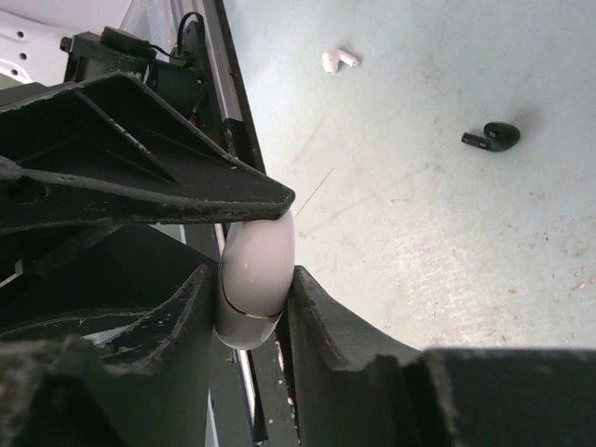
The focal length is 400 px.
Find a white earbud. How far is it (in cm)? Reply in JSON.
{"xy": [331, 60], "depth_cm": 31.3}
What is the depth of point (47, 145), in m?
0.126
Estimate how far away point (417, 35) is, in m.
0.266
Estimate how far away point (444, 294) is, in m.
0.242
